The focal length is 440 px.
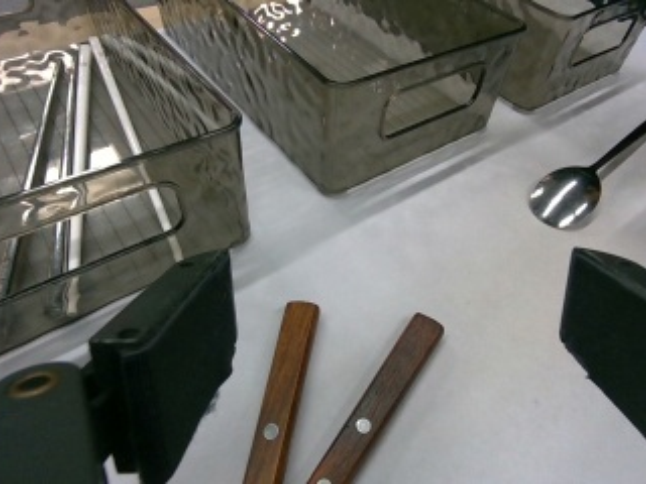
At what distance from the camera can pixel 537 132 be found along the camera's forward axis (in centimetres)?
32.2

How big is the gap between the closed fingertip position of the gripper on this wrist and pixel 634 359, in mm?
54

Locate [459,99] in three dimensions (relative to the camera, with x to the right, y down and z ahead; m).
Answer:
(0.092, -0.096, 0.288)

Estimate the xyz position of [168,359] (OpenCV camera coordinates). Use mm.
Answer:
(-24, 18, 70)

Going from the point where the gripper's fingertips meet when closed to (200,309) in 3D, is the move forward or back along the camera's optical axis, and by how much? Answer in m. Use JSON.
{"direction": "back", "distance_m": 0.030}

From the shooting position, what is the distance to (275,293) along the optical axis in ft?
0.735

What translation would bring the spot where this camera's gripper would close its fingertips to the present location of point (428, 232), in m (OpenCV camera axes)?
(0.042, -0.013, 0.141)

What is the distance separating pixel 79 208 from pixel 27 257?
0.085 m

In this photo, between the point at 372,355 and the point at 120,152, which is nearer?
the point at 372,355

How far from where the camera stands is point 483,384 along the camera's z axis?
0.194 m

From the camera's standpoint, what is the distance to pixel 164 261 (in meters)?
0.217

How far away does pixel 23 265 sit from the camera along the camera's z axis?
22.8cm

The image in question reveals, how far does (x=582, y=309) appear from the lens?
85mm

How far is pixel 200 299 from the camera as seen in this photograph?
8.2cm

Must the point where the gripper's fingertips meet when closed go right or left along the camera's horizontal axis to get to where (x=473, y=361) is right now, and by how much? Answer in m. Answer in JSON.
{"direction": "right", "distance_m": 0.051}

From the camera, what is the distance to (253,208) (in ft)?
0.860

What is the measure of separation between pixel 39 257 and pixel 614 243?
1.047 feet

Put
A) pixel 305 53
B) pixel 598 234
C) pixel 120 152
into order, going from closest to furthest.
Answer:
pixel 598 234, pixel 120 152, pixel 305 53

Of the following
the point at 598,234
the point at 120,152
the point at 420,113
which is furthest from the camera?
the point at 420,113

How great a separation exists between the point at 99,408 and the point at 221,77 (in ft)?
0.996

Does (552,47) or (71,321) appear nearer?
(71,321)

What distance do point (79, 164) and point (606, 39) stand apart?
398 millimetres

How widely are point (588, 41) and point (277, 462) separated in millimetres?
357

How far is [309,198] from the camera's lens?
10.57 inches

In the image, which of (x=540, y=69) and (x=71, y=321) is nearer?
(x=71, y=321)

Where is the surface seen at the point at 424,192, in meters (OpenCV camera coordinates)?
(0.065, -0.032, 0.275)

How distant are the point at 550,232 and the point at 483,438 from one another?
0.450 feet
